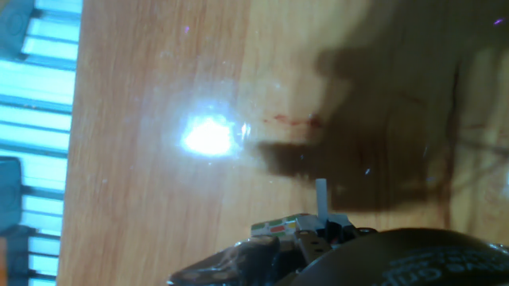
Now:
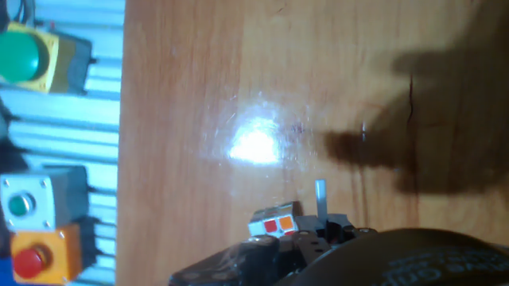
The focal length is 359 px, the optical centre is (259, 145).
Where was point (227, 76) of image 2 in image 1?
[227, 48]
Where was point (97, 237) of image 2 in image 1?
[33, 254]
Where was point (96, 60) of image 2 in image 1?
[42, 14]
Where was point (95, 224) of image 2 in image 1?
[31, 236]
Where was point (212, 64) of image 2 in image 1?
[207, 31]
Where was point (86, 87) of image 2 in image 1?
[25, 50]
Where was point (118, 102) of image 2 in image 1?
[71, 73]
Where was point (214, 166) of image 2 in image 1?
[202, 165]
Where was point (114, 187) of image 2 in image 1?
[61, 189]
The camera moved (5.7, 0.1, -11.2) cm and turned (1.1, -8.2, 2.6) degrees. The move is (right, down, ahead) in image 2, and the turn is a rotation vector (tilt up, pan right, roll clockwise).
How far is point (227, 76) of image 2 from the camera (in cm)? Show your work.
Match in image 1: (227, 48)
Lens distortion: small
Without the rotation = (227, 48) rotated by (-1.1, 8.2, -2.6) degrees = (274, 56)
Shift in x = 274 − 227 = 47 px
Pixels from centre = 274 − 259 = 15 px
Depth = (focal length × move right − pixels from centre × move ahead) ÷ shift = (359 × 5.7 − 15 × (-11.2)) ÷ 47 = (2046.3 − (-168)) ÷ 47 = 2214.3 ÷ 47 = 47.1 cm
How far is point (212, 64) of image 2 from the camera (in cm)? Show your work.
Match in image 1: (207, 31)
Lens distortion: small
Without the rotation = (207, 31) rotated by (-1.1, 8.2, -2.6) degrees = (254, 41)
Shift in x = 254 − 212 = 42 px
Pixels from centre = 254 − 259 = -5 px
Depth = (focal length × move right − pixels from centre × move ahead) ÷ shift = (359 × 5.7 − (-5) × (-11.2)) ÷ 42 = (2046.3 − 56) ÷ 42 = 1990.3 ÷ 42 = 47.4 cm
